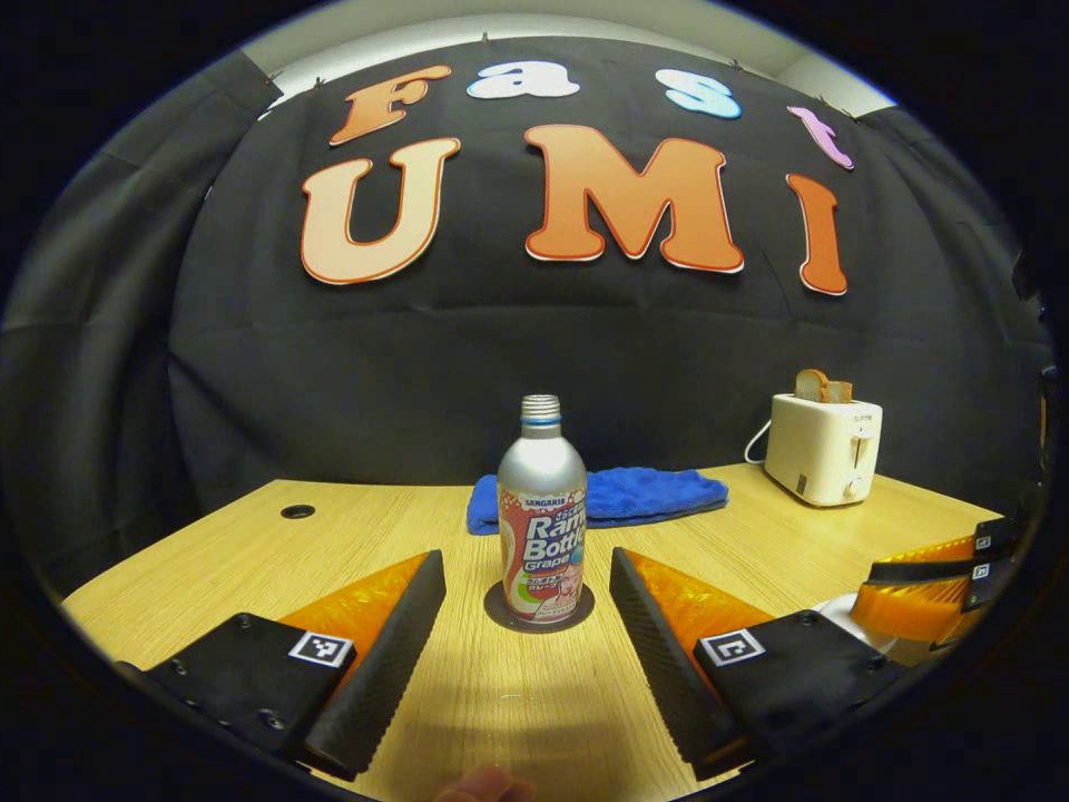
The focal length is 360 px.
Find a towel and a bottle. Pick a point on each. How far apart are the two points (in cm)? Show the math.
Towel: at (635, 494), depth ≈ 45.1 cm
Bottle: at (541, 477), depth ≈ 20.9 cm
Gap across the image ≈ 16.9 cm
Depth gap = 45.1 − 20.9 = 24.2 cm
Distance = √(gap across the image² + depth gap²) = √(16.9² + 24.2²) = 29.5 cm
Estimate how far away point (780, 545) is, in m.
0.31
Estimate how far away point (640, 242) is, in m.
0.50
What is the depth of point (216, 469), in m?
0.55
